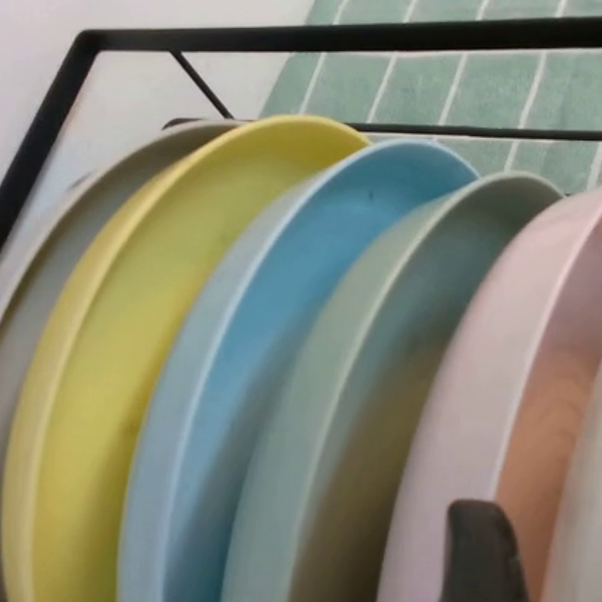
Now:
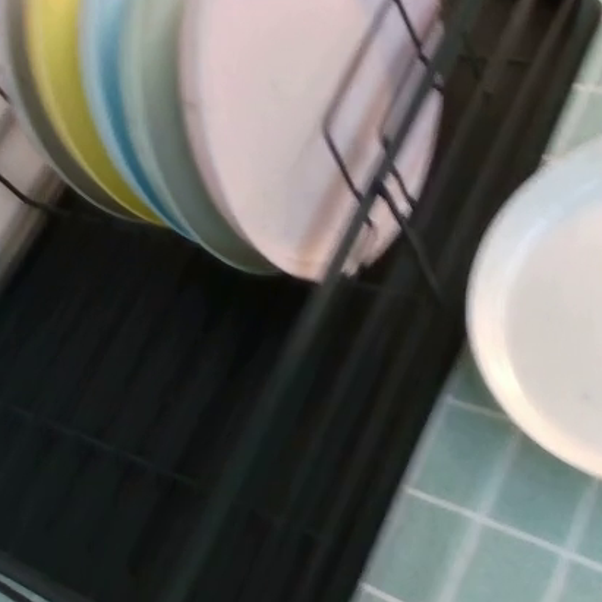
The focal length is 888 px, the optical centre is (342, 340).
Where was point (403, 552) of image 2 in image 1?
out of view
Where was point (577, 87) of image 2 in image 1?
out of view
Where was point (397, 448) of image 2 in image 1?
out of view
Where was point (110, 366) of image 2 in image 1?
out of view
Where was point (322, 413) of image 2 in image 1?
out of view
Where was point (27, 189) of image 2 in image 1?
hidden
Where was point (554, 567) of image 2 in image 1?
out of view
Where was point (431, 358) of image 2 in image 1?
out of view
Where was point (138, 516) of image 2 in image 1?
out of view
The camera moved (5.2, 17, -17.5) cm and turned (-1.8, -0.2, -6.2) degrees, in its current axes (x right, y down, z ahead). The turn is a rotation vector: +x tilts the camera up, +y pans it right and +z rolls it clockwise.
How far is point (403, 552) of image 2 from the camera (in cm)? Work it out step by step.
In image 1: out of view, so can't triangulate
Depth ≈ 41.3 cm
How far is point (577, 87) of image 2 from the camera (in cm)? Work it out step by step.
In image 1: out of view, so can't triangulate
Depth ≈ 51.0 cm
